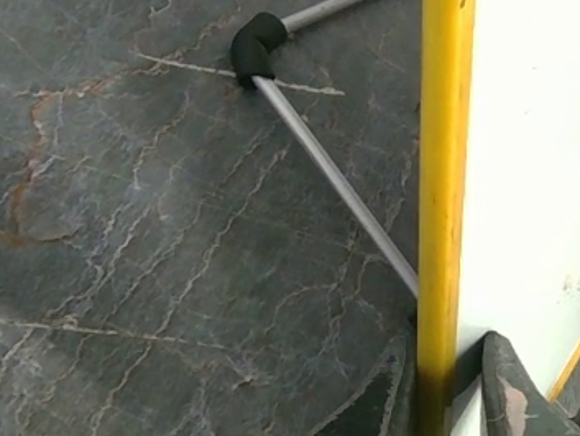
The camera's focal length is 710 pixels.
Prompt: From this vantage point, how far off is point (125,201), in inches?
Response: About 7 inches

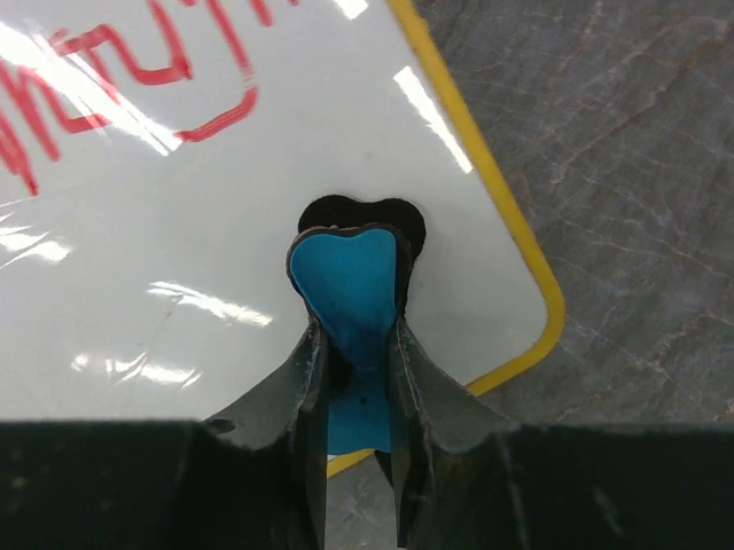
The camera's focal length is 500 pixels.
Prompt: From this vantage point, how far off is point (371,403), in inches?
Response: About 6 inches

